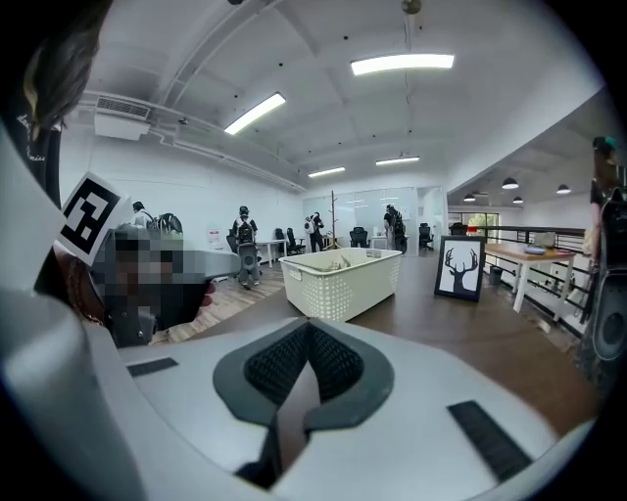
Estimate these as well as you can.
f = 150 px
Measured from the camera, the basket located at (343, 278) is 0.31 meters away.
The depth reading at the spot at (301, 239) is 5.56 meters.
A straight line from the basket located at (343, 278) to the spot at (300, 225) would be 5.81 meters long.
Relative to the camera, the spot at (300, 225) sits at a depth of 6.03 meters.
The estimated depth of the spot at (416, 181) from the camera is 4.09 meters.
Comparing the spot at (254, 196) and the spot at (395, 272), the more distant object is the spot at (254, 196).
